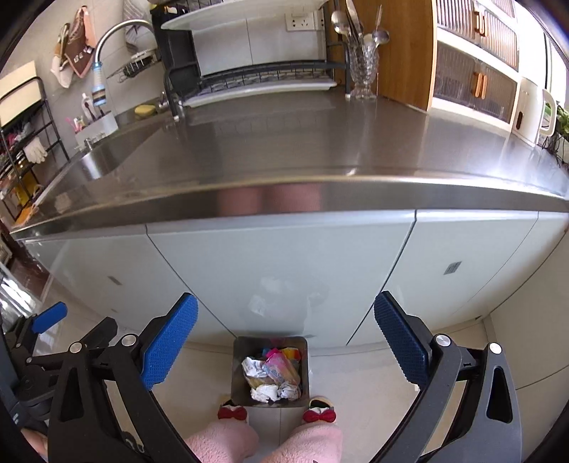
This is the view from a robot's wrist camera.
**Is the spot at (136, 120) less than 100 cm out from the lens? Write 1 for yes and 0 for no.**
1

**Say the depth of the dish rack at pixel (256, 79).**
45.9 cm

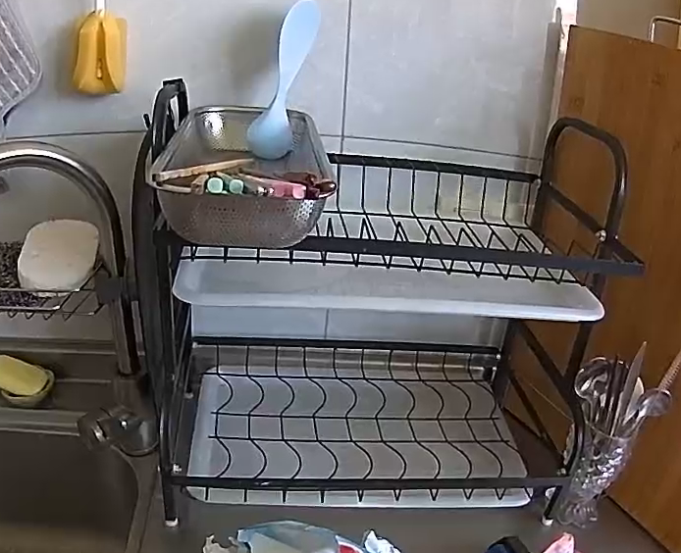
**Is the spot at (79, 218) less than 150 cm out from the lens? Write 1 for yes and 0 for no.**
1

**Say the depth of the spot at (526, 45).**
63.2 cm

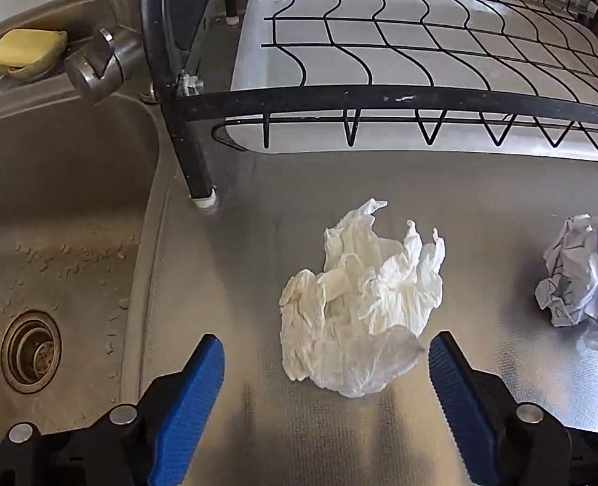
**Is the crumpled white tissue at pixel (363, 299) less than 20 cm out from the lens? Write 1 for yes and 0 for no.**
1

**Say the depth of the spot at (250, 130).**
18.2 cm

